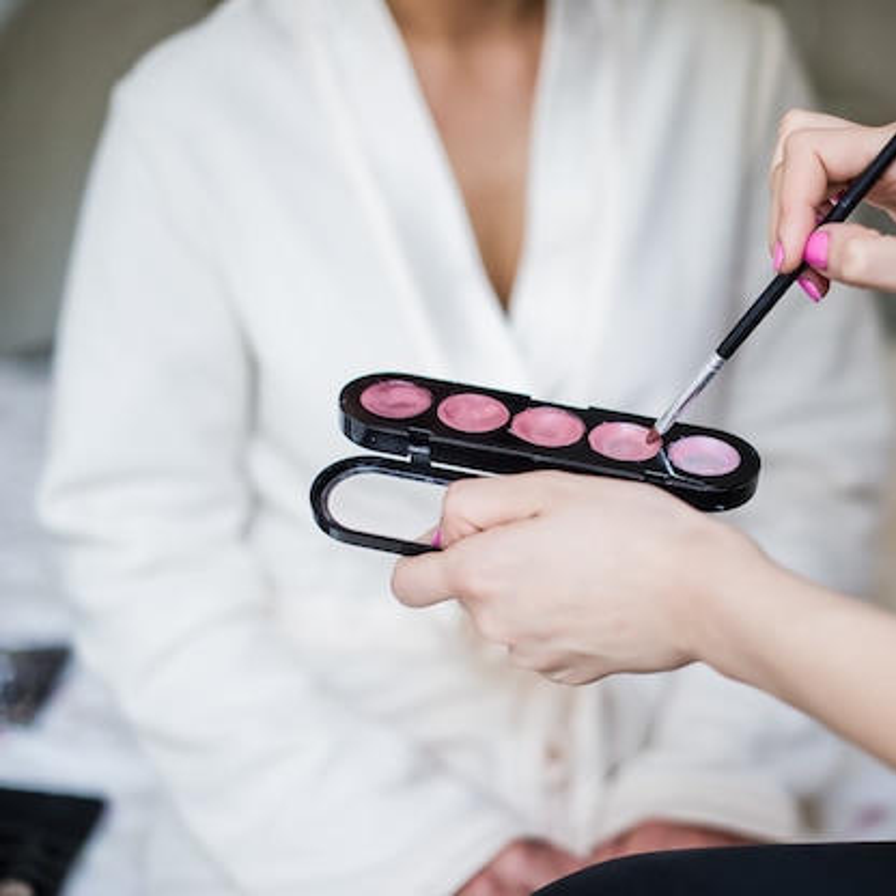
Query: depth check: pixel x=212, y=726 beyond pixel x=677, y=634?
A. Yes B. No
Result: A
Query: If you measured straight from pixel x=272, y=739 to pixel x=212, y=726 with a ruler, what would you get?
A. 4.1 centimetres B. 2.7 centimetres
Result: B
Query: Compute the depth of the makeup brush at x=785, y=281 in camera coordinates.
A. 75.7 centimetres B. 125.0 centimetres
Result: A
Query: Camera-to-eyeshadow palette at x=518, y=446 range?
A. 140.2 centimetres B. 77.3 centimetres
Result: B
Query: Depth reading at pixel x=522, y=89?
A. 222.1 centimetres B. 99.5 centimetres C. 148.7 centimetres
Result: B
